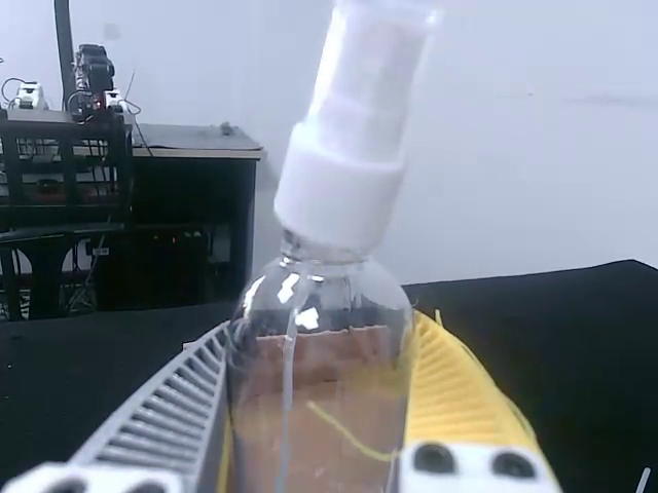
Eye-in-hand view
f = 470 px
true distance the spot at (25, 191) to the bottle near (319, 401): 1.31 m
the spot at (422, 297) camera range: 0.52 m
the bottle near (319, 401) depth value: 0.10 m
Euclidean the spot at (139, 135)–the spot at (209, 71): 0.39 m
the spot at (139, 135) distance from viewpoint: 1.81 m
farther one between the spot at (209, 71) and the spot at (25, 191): the spot at (209, 71)
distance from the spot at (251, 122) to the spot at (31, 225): 1.05 m
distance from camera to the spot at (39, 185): 1.23 m
